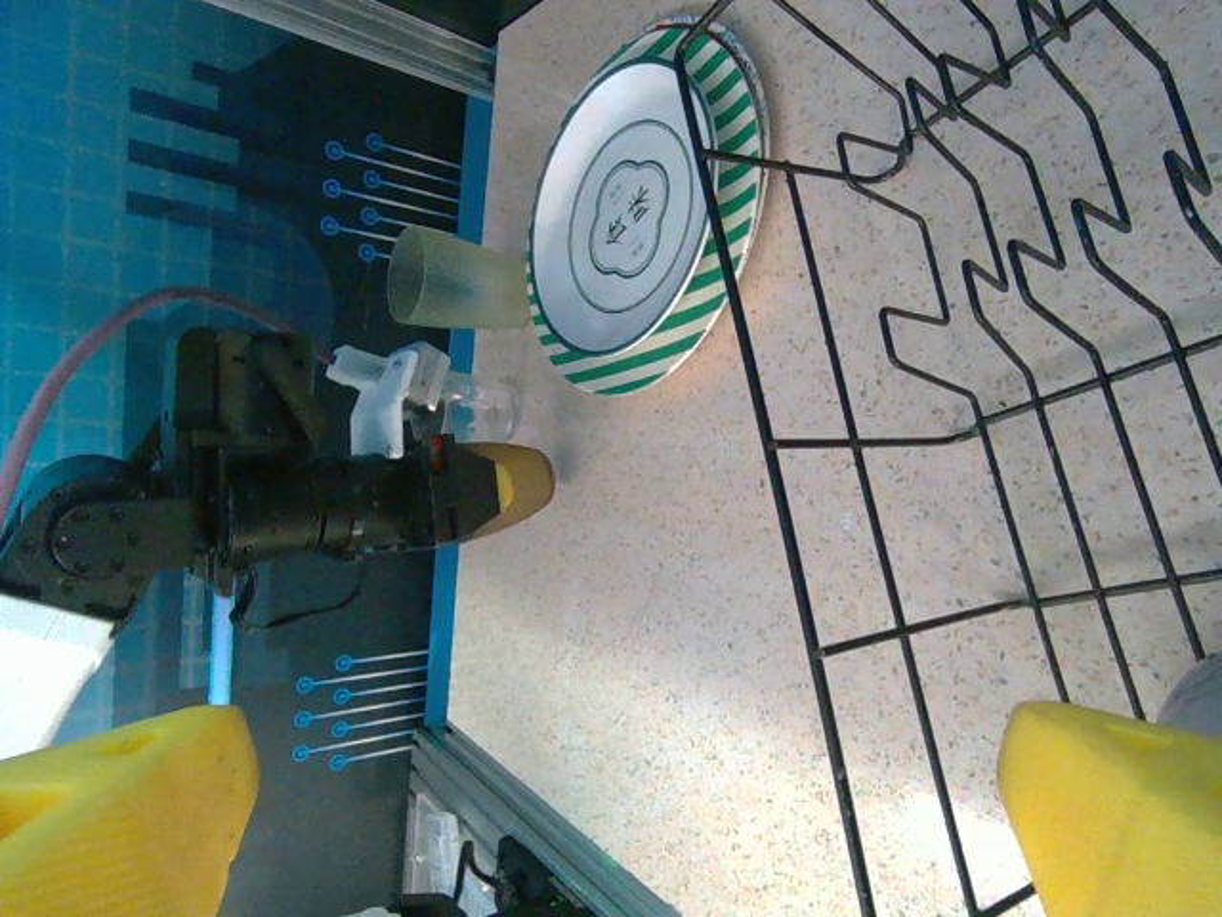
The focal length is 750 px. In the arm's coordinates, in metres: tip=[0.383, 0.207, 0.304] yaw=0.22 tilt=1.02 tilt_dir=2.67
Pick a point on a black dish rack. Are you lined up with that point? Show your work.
Black dish rack: pixel (923, 106)
Where the gripper would land, going straight down: right of the picture
Error right in the picture ≈ -0.103 m
Error up in the picture ≈ 0.248 m
Picture right, in the arm's axes = (cos(yaw), sin(yaw)) = (cos(0.22), sin(0.22)) = (0.976, 0.218)
Picture up, in the arm's axes = (-sin(yaw), cos(yaw)) = (-0.218, 0.976)
Move = error right · picture right + error up · picture up = -0.103 · (0.976, 0.218) + 0.248 · (-0.218, 0.976) = (-0.155, 0.220) m
New position = tip + move = (0.383, 0.207) + (-0.155, 0.220) = (0.228, 0.427) m
Length of the move = √((-0.155)² + 0.220²) = 0.269 m
Lined up (within 0.02 m)? 0.269 ≥ 0.02, so no
